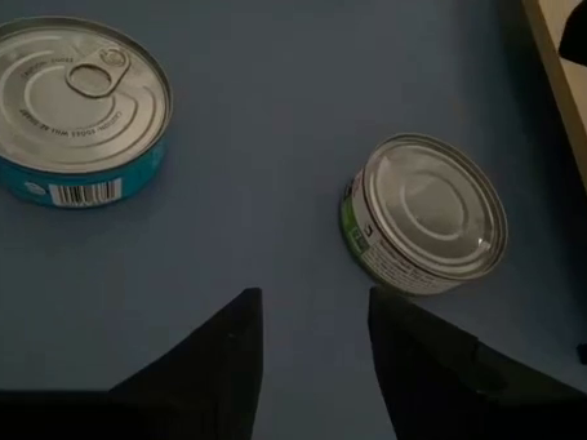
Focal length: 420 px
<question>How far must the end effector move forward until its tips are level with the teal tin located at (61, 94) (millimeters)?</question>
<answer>Looks like 94 millimeters.</answer>
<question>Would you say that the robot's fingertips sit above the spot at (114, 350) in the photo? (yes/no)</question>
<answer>Yes.</answer>
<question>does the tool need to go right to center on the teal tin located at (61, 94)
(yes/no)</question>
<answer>No.</answer>
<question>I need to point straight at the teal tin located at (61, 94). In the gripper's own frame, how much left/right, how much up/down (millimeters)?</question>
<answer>It's 104 millimeters to the left and 49 millimeters up.</answer>
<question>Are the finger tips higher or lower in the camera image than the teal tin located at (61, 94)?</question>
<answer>In the camera image, the finger tips appear lower than the teal tin located at (61, 94).</answer>
